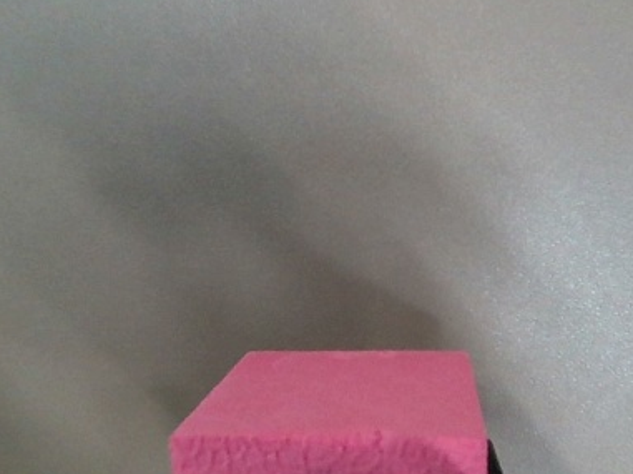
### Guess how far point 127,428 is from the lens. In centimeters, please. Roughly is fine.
22 centimeters

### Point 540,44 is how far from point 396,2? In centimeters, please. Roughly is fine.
5 centimeters

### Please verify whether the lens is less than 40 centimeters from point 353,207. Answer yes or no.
Yes

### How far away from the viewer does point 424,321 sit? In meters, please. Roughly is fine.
0.20 meters

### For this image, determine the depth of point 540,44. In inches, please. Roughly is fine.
7 inches

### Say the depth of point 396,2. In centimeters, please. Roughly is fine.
20 centimeters

